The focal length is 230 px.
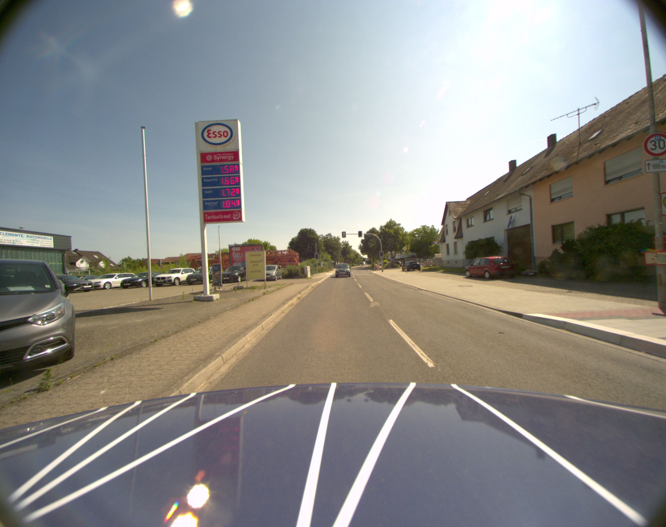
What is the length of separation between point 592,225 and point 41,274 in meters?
22.2

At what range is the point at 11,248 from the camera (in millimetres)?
18776

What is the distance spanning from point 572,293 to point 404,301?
660 centimetres

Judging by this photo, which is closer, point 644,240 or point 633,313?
point 633,313

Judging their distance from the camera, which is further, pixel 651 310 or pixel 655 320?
pixel 651 310

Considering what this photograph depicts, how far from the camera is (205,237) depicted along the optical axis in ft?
31.3

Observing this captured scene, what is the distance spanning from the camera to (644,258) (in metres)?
10.1

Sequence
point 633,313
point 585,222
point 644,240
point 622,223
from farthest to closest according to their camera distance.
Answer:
point 585,222 → point 622,223 → point 644,240 → point 633,313

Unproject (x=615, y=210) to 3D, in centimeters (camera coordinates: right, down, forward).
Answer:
(1462, -287, 1214)

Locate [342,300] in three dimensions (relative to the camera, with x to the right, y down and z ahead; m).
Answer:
(0.38, 1.57, 10.78)

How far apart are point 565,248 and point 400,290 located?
29.8 feet

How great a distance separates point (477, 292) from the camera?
1131cm

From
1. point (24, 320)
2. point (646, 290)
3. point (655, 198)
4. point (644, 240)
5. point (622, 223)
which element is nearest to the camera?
point (24, 320)

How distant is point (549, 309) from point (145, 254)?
46.4 feet

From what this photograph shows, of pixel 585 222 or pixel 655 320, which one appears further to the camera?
pixel 585 222

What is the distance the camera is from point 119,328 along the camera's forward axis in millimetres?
5925

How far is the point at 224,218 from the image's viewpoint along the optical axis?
9.34 m

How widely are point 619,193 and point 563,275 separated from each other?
470 centimetres

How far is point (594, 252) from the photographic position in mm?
10576

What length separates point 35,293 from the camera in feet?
14.5

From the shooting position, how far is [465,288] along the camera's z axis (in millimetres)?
12886

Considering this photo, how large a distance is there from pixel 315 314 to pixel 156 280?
20.6 m

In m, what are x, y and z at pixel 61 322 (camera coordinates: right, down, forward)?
(-3.91, 0.80, 3.35)
